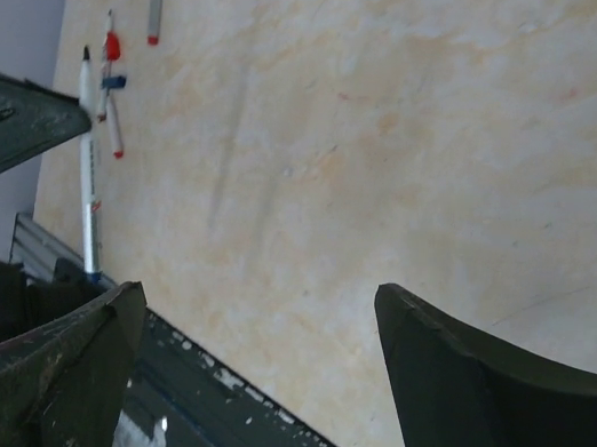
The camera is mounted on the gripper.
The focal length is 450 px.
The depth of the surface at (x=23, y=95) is 21 centimetres.
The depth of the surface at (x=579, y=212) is 21 centimetres.
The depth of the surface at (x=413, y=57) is 27 centimetres.
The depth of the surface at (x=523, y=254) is 23 centimetres.
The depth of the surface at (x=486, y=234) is 24 centimetres.
